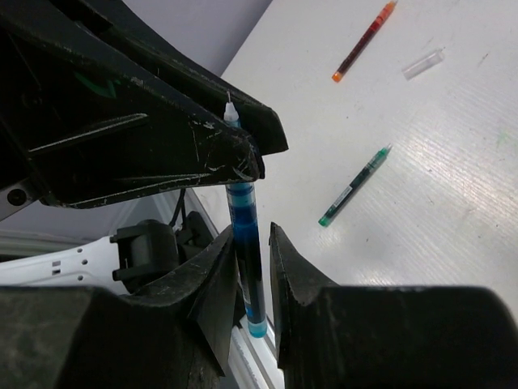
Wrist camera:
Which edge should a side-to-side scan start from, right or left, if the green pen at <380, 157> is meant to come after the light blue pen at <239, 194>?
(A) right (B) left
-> B
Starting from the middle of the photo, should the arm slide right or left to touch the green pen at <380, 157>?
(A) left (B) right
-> B
